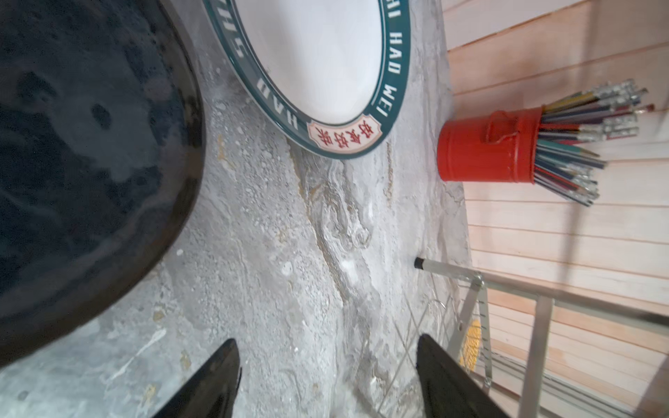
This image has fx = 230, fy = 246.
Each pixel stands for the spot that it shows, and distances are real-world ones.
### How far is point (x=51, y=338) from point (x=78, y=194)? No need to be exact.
5 cm

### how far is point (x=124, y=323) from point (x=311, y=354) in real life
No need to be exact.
15 cm

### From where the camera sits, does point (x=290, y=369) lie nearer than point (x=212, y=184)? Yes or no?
No

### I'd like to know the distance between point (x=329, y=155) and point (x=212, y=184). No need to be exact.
8 cm

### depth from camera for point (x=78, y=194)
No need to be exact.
10 cm

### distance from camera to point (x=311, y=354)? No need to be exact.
22 cm

